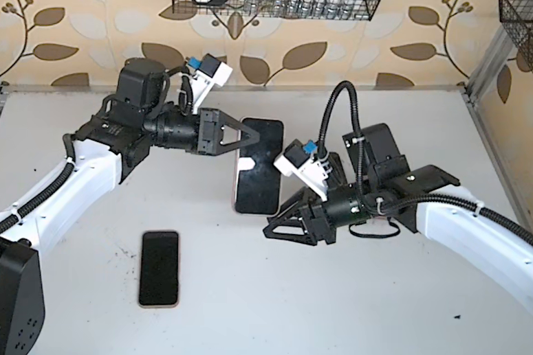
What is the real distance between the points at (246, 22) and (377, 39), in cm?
30.1
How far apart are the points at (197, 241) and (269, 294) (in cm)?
16.6
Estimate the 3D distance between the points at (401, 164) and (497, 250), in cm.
19.2
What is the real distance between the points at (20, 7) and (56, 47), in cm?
11.9
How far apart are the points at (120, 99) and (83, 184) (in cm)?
15.1
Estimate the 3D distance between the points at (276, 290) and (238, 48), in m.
0.553
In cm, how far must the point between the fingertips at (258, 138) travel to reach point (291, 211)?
11.7
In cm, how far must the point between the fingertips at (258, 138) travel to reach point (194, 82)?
12.7
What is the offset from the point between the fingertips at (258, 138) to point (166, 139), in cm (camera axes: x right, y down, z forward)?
-13.5, 0.2, -4.4
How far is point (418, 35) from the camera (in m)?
1.135
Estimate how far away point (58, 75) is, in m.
1.235
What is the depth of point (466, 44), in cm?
115.9
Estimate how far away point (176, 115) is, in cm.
71.8
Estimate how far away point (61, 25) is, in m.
1.125
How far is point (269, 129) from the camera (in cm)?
76.2
